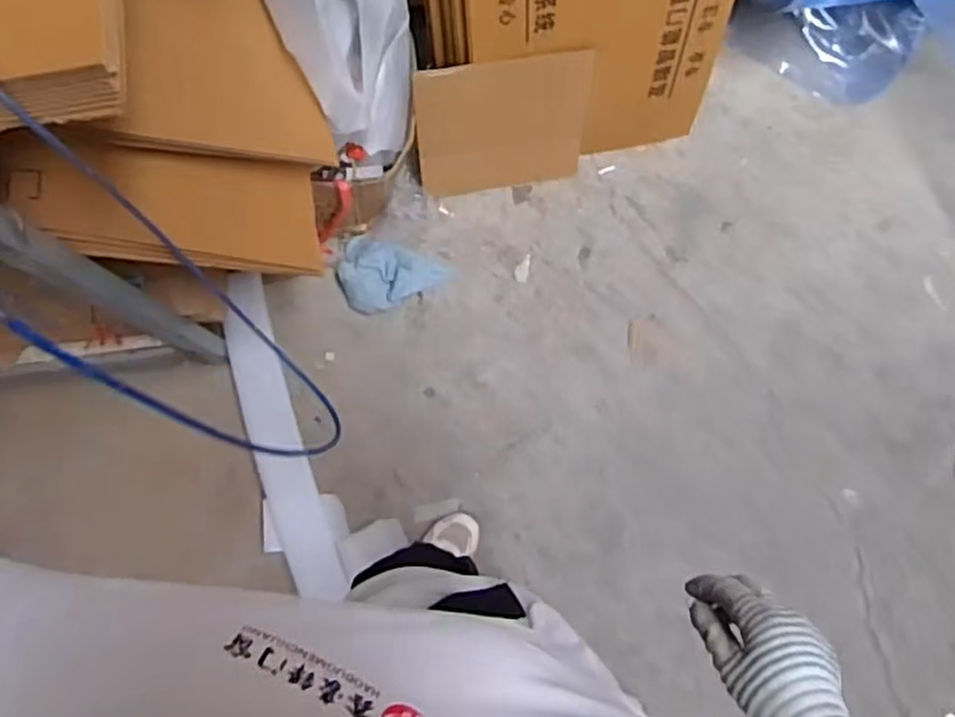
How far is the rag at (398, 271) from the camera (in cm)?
154.3
